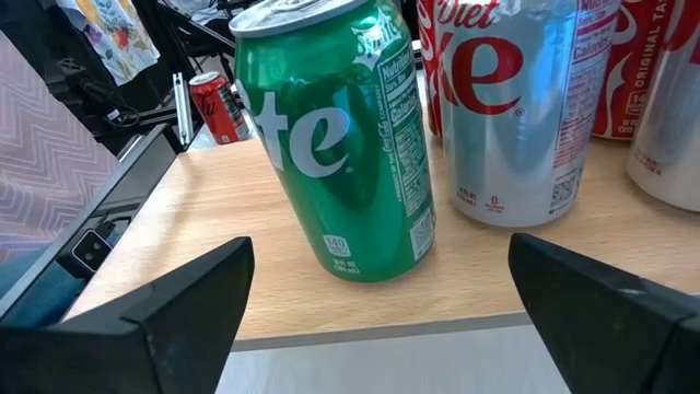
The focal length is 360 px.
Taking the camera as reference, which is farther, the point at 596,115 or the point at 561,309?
the point at 596,115

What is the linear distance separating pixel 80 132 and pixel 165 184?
2599mm

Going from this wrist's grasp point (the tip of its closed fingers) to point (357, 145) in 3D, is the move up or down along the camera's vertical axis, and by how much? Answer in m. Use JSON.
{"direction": "up", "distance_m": 0.036}

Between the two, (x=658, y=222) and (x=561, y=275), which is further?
(x=658, y=222)

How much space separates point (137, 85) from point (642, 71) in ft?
11.635

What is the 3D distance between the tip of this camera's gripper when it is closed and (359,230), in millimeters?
42

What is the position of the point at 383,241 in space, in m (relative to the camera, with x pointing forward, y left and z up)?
(0.156, -0.015, -0.020)

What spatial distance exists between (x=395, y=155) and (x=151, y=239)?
0.196 m

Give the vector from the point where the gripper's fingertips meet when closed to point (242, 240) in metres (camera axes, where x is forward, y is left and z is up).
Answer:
(-0.009, 0.041, 0.006)

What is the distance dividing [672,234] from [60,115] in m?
2.845

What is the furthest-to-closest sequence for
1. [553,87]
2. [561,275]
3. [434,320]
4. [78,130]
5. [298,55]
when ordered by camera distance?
[78,130] > [434,320] > [553,87] > [298,55] > [561,275]

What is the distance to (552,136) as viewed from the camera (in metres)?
0.146

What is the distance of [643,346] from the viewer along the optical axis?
65 millimetres

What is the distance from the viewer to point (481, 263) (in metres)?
0.168

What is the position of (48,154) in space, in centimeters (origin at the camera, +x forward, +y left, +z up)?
(205.0, 175.2, 23.6)

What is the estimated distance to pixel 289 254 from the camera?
0.203m

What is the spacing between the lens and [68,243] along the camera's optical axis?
43.5cm

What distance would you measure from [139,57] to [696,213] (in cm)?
363.7

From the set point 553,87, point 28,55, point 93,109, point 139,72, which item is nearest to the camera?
point 553,87

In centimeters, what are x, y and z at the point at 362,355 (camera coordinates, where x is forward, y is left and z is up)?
(30.0, -1.2, -13.6)

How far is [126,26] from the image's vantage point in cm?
289.7

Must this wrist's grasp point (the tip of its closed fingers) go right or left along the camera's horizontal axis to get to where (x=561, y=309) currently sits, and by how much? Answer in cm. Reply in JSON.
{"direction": "right", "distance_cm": 4.1}

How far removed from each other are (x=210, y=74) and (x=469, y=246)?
56.0cm

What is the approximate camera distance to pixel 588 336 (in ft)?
0.252

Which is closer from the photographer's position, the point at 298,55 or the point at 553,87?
the point at 298,55

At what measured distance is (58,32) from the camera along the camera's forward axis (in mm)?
2325

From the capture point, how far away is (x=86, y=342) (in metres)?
0.047
